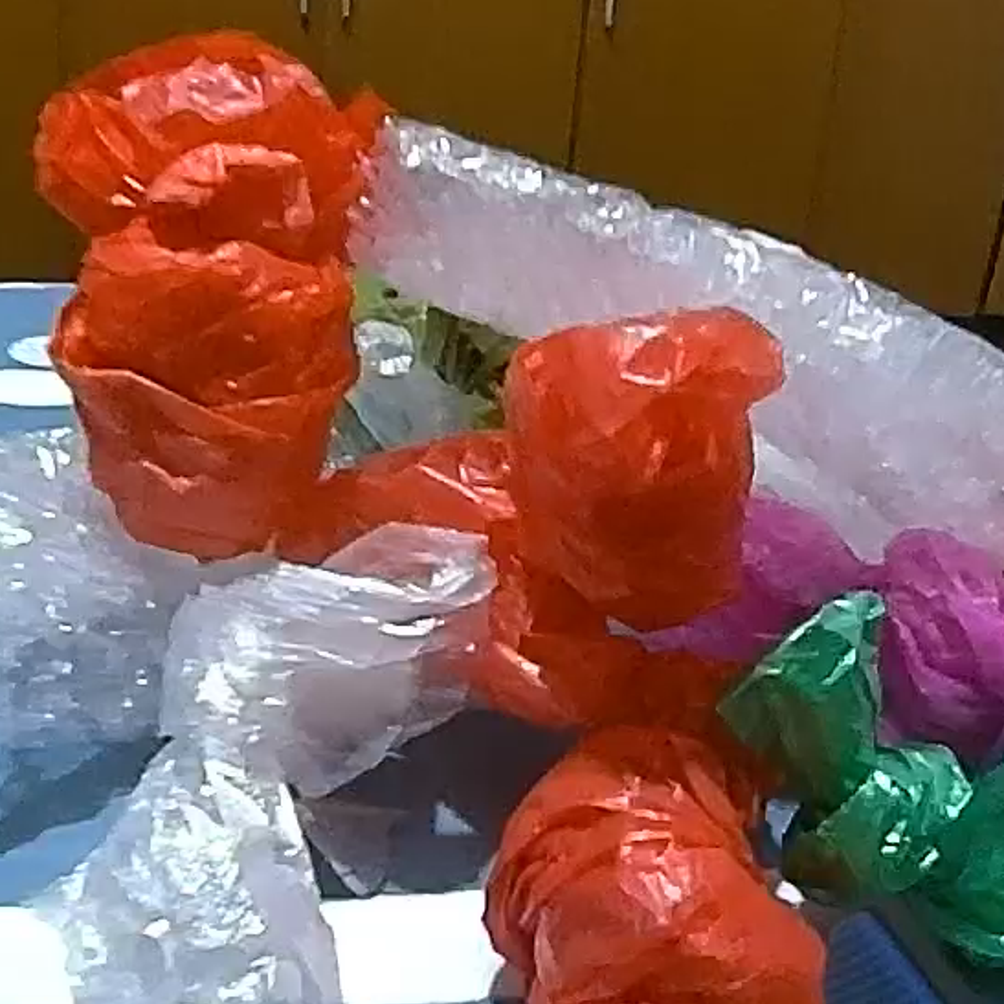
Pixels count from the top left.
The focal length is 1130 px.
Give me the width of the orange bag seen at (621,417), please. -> ~1.7 in
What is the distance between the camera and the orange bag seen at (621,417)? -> ~6.8 in
